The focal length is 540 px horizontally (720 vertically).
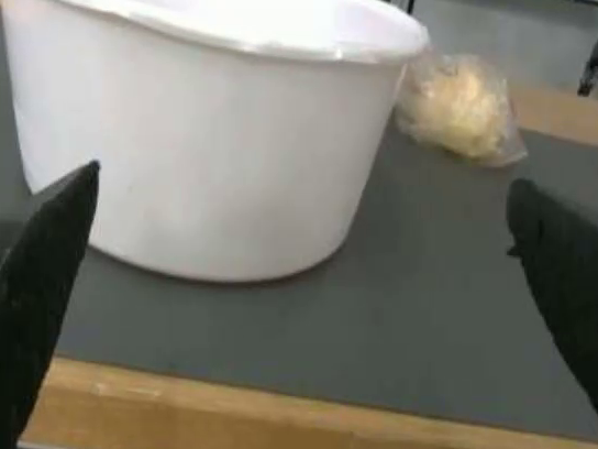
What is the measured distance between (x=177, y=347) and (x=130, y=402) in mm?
25

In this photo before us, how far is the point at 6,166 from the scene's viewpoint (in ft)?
0.898

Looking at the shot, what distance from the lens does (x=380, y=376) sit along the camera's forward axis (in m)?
0.226

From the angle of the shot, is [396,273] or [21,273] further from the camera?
[396,273]

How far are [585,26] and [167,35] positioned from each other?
367.3cm

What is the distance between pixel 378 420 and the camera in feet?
0.685

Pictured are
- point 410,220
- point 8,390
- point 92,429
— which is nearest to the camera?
point 8,390

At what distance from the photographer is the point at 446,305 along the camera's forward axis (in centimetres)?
27.9

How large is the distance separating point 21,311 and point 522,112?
689 mm

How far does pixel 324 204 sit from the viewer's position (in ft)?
0.806

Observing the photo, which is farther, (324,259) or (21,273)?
(324,259)

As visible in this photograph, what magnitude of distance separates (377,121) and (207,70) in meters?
0.092

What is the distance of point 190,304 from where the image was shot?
228 mm

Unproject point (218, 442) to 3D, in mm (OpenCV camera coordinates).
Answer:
(-30, 61, 199)

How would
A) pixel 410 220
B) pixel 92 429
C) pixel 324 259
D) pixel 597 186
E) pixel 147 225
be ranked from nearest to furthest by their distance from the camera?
pixel 92 429, pixel 147 225, pixel 324 259, pixel 410 220, pixel 597 186

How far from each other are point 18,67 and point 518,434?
0.783 ft

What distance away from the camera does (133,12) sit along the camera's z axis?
175 millimetres

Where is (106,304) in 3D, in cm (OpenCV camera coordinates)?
(-7.9, 2.4, 21.5)

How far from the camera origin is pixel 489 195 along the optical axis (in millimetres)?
413

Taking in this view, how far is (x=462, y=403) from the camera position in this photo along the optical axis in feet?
0.741

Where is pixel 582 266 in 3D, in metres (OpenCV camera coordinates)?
(0.054, 0.006, 0.106)

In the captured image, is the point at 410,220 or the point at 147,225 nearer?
the point at 147,225

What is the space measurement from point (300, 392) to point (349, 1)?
0.694 ft
